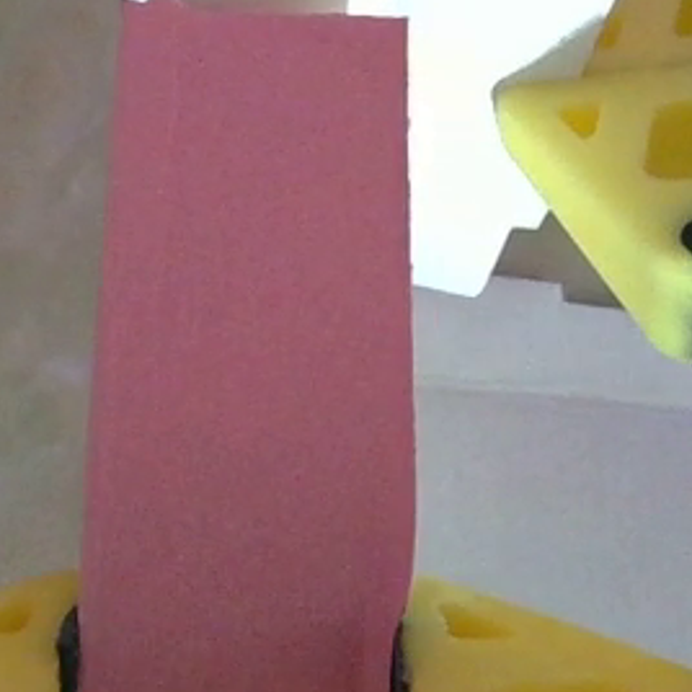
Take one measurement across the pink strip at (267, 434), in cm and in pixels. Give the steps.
Physical size ≈ 2.5 cm
Opposite edges: (92, 433), (412, 436)
Size in pixels = √((412 - 92)² + (436 - 433)²) = 320 px
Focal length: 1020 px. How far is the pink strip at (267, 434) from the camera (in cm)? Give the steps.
Depth = focal length × physical size / size in pixels = 1020 × 2.5 / 320 = 8.0 cm
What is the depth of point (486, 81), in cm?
13.1
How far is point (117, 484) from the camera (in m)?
0.077
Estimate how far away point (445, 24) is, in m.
0.126
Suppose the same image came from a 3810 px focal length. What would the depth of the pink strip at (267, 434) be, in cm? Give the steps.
Depth = focal length × physical size / size in pixels = 3810 × 2.5 / 320 = 29.8 cm
